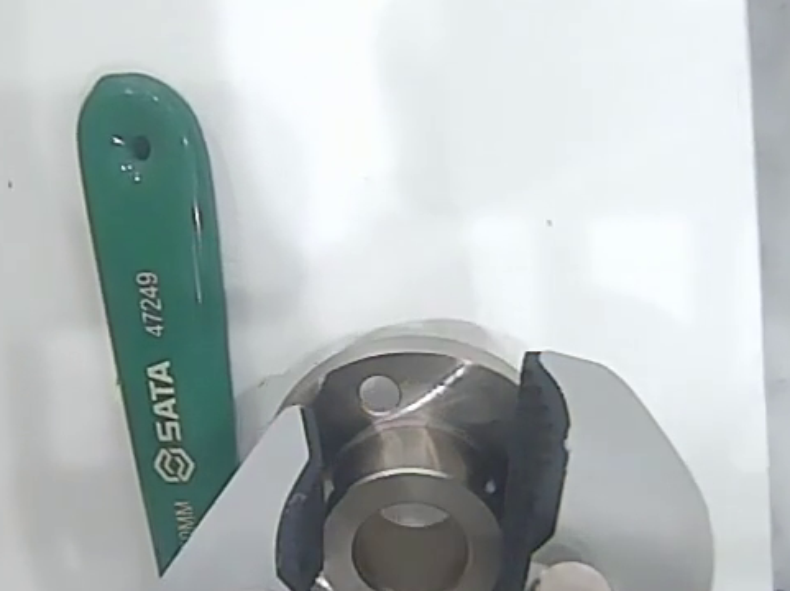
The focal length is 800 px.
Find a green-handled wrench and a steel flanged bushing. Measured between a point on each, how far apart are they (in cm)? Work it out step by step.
Green-handled wrench: at (140, 140), depth ~ 12.8 cm
Steel flanged bushing: at (409, 417), depth ~ 12.4 cm
Offset across the image ~ 6.3 cm
Depth offset = 12.8 - 12.4 = 0.4 cm
Straight-line distance = sqrt(offset across the image**2 + depth offset**2) = sqrt(6.3**2 + 0.4**2) = 6.3 cm
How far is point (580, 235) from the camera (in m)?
0.14
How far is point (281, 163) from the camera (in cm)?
13.4
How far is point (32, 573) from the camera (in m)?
0.17
